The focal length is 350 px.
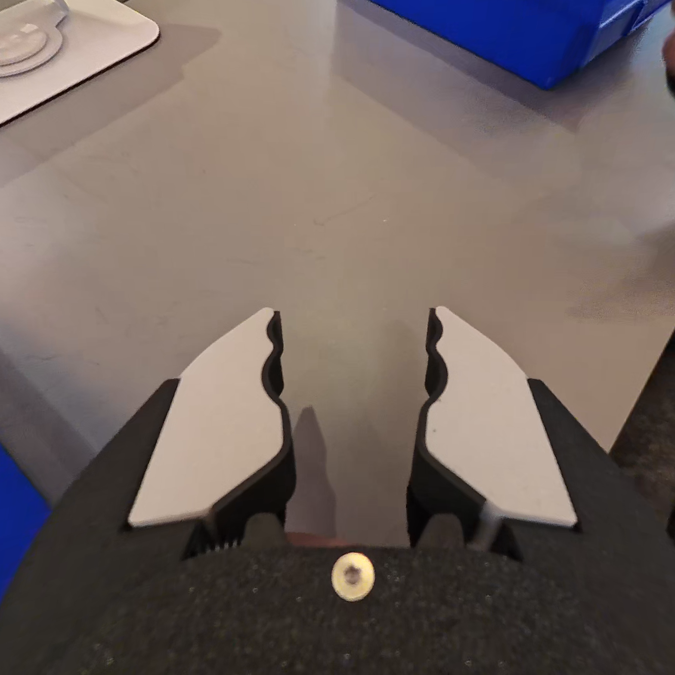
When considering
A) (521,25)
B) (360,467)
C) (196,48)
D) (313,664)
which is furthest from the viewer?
(196,48)

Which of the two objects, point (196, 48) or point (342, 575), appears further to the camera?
point (196, 48)

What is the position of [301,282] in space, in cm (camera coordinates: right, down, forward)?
(-2.1, -3.4, 21.9)

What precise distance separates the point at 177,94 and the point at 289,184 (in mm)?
153

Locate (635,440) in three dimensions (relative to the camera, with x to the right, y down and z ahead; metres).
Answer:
(0.192, 0.066, 0.211)

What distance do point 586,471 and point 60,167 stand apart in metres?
0.370

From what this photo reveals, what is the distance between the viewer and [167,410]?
0.276ft

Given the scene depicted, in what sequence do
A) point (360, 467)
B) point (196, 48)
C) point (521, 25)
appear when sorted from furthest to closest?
1. point (196, 48)
2. point (521, 25)
3. point (360, 467)

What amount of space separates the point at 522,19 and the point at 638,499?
35.1cm

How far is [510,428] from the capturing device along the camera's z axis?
0.075 metres

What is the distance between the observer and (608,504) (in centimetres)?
5.9

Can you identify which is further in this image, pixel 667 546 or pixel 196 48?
pixel 196 48

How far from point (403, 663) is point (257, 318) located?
95 millimetres

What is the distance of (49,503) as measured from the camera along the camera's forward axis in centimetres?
17.8

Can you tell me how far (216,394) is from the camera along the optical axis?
0.088 meters

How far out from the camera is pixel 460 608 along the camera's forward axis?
45 millimetres

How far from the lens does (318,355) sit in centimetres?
19.8

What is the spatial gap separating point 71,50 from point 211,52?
0.130 m

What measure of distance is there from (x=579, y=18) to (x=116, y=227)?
0.350 metres

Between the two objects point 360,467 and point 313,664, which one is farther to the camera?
point 360,467

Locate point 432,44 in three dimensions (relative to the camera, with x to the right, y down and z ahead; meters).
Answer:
(0.090, -0.273, 0.315)

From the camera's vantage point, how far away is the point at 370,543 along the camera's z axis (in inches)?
6.23

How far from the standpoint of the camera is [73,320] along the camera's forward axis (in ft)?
0.723
